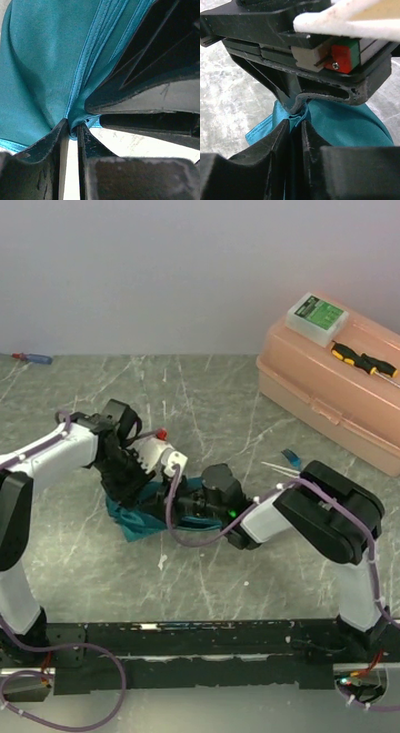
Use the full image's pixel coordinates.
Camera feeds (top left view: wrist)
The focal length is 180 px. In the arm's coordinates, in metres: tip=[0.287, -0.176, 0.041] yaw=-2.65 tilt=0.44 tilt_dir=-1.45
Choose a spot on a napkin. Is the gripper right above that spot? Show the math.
Napkin: pixel (37, 75)
Going straight down, the gripper lands at: (70, 113)
Error right in the image ≈ -0.026 m
Error up in the image ≈ 0.033 m
Image right, in the arm's axes = (cos(yaw), sin(yaw)) = (cos(-2.65), sin(-2.65)) = (-0.882, -0.472)
Image up, in the arm's axes = (-sin(yaw), cos(yaw)) = (0.472, -0.882)
Move = error right × image right + error up × image up = -0.026 × (-0.882, -0.472) + 0.033 × (0.472, -0.882) = (0.039, -0.017) m
Target = tip + move = (0.287, -0.176) + (0.039, -0.017) = (0.326, -0.193) m
Distance to move = √(0.039² + (-0.017)²) = 0.043 m
Lined up (within 0.02 m)? 0.043 ≥ 0.02, so no
